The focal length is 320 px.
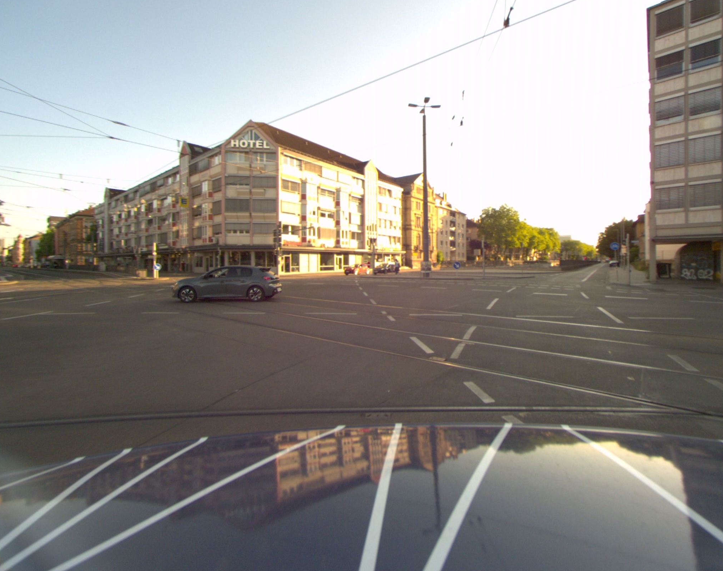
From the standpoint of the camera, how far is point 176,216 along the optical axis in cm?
5443

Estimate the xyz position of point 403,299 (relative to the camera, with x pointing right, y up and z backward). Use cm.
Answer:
(189, -56, -1392)

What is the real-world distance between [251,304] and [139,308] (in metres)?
3.74

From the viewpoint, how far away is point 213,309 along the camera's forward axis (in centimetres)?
1235

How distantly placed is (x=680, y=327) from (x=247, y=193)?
141 ft

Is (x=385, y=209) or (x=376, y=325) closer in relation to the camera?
(x=376, y=325)

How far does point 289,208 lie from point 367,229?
15804 millimetres

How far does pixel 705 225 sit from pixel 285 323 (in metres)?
26.8

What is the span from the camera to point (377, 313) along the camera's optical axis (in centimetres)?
1065

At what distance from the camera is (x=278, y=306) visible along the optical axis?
41.4ft

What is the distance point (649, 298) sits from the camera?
43.7ft

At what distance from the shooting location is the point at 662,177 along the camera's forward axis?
19876 mm

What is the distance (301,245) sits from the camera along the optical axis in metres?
45.8

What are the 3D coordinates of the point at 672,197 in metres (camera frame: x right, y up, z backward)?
(21.44, 6.01, -19.56)

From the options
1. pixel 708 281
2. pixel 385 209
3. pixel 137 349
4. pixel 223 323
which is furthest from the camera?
pixel 385 209

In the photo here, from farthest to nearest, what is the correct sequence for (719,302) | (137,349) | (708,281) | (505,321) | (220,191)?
(220,191) → (708,281) → (719,302) → (505,321) → (137,349)

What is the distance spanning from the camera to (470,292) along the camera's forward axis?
1563 centimetres

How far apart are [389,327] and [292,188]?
1572 inches

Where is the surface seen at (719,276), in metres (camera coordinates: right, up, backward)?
(25.78, 0.58, -20.49)

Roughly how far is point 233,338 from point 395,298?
8.08m

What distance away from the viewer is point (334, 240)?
50703 mm

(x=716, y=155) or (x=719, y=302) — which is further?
(x=716, y=155)

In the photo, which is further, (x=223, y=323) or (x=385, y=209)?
(x=385, y=209)
